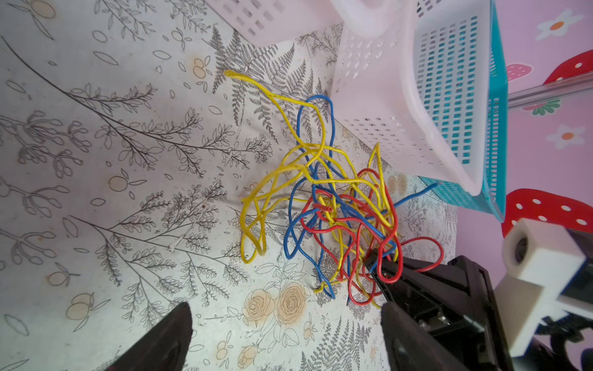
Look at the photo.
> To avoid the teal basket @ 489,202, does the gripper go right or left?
Left
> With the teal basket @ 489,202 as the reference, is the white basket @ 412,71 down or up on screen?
Up
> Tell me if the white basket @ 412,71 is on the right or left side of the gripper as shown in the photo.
Right
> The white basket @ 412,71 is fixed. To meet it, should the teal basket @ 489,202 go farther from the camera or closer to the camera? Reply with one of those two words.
Closer
